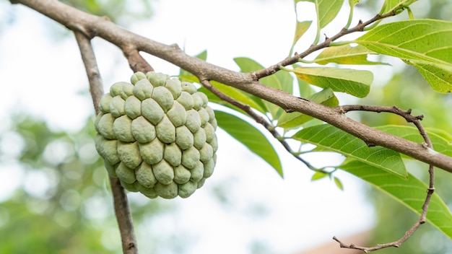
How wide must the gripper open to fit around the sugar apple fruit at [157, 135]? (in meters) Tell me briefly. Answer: roughly 0.08 metres
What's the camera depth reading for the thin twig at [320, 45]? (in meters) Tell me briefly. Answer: Roughly 0.46 metres.
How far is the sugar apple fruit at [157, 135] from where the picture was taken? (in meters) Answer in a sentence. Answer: The sugar apple fruit at [157, 135] sits about 0.44 metres away.
